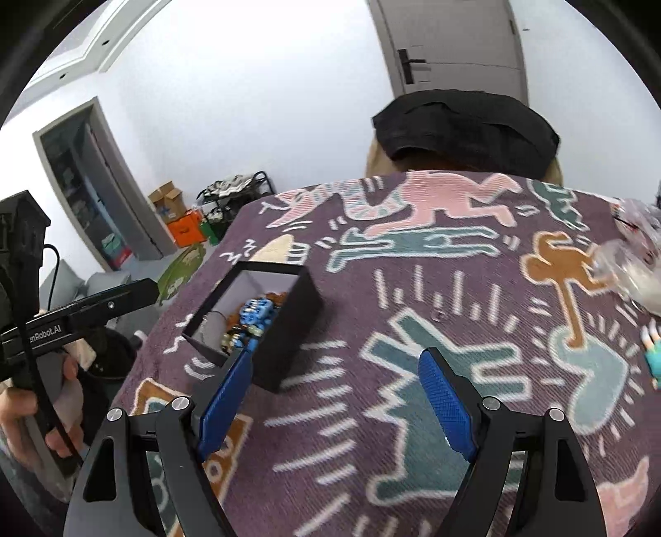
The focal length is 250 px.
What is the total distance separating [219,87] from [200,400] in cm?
206.4

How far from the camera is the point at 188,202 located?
2.149 m

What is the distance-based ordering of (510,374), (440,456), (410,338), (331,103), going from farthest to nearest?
(331,103) → (410,338) → (510,374) → (440,456)

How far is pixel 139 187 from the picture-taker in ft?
6.268

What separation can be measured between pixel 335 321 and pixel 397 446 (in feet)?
0.476

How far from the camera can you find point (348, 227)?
395 mm

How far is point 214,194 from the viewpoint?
5.728 ft

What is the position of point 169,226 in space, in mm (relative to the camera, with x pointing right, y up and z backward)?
(-1745, 613, -2239)

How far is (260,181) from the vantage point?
173.0 centimetres

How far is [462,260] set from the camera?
0.281 metres

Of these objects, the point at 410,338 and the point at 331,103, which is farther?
the point at 331,103

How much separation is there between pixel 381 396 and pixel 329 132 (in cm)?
169.6

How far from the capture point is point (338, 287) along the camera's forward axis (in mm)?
304

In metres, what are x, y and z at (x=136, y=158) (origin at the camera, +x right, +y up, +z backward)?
(-2.045, 1.299, -1.780)

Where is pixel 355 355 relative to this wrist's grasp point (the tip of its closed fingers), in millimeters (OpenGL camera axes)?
(18, -31, -106)

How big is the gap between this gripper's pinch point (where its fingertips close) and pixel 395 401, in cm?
10.0

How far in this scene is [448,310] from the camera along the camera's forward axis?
0.240m

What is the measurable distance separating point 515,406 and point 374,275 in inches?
8.41

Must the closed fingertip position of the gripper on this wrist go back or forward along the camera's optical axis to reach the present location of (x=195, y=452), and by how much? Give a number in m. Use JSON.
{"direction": "back", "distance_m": 0.076}

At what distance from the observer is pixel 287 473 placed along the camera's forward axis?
165 millimetres

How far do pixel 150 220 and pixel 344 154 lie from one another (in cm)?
210.1

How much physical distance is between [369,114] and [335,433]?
65.84 inches

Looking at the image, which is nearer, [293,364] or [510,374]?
[510,374]

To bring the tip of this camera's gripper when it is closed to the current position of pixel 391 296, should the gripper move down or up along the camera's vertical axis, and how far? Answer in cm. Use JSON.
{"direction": "up", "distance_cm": 2.3}

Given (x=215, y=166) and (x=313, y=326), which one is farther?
(x=215, y=166)

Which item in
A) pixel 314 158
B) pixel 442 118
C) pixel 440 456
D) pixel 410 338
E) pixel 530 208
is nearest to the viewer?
pixel 440 456

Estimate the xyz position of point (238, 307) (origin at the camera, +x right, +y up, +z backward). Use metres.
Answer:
(-0.119, -0.029, -0.298)
